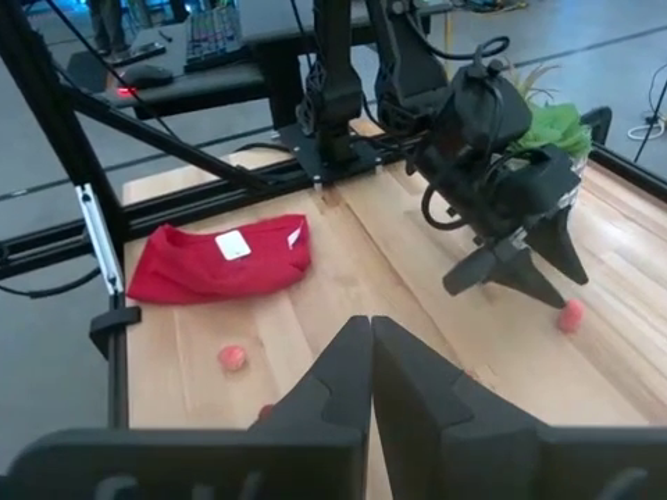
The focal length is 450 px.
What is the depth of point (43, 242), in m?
0.670
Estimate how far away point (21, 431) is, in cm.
136.5
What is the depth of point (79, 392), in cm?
145.4
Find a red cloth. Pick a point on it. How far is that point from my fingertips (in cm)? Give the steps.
Where the fingertips would meet: at (376, 329), depth ≈ 10.9 cm
Red cloth: at (186, 275), depth ≈ 54.1 cm
Forward = object depth − fingertip depth = 54.1 − 10.9 = 43.2 cm
Right of the fingertips ≈ -18.5 cm
Down from the fingertips ≈ 0.9 cm
Distance = √(forward² + right² + down²) = √(43.2² + (-18.5)² + 0.9²) = 47.0 cm
